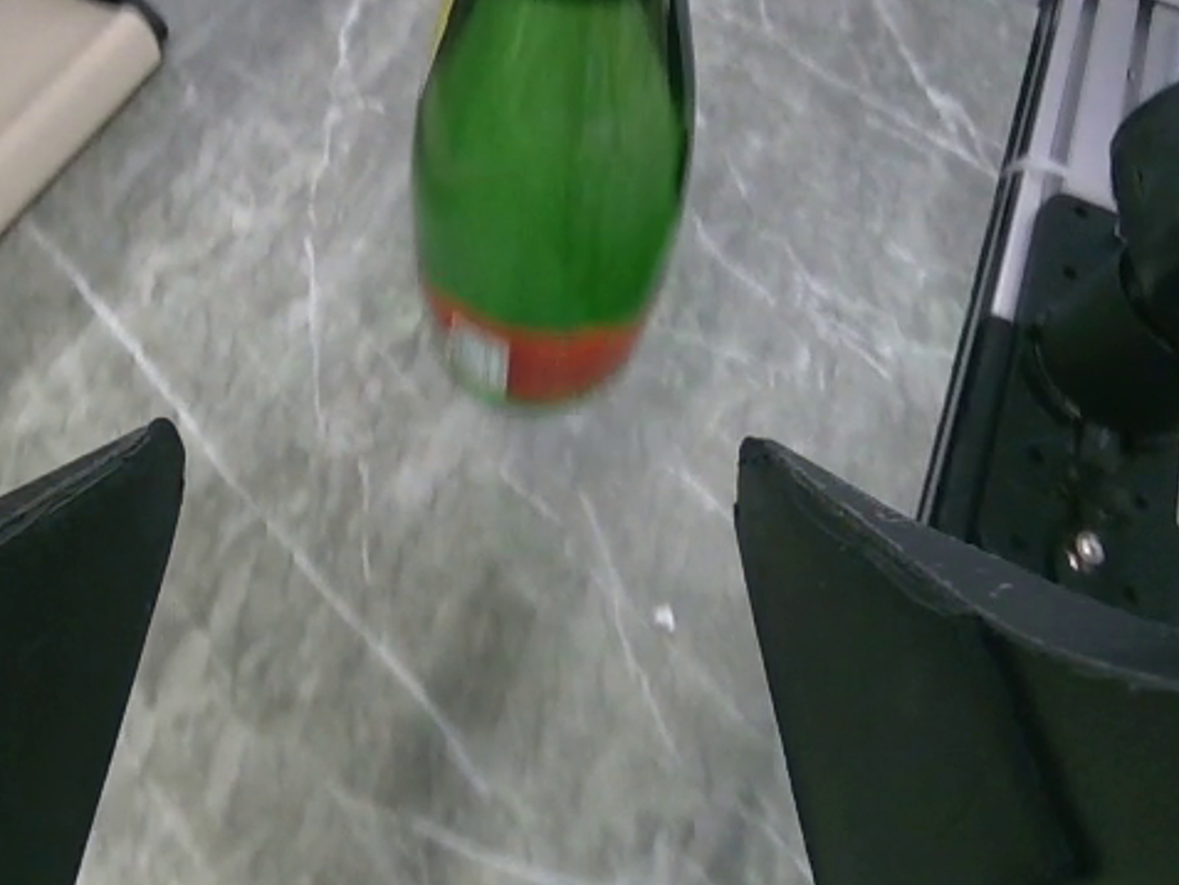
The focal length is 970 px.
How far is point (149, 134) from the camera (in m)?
0.429
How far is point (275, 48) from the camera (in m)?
0.465
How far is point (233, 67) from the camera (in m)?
0.455
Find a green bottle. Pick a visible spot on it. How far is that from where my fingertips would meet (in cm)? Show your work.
Where the fingertips would meet: at (454, 457), depth ≈ 14.9 cm
Green bottle: at (554, 124), depth ≈ 20.3 cm
Ahead = object depth - fingertip depth = 20.3 - 14.9 = 5.4 cm
Right of the fingertips ≈ 1.9 cm
Down from the fingertips ≈ -6.3 cm
Total distance = √(ahead² + right² + down²) = √(5.4² + 1.9² + (-6.3)²) = 8.5 cm
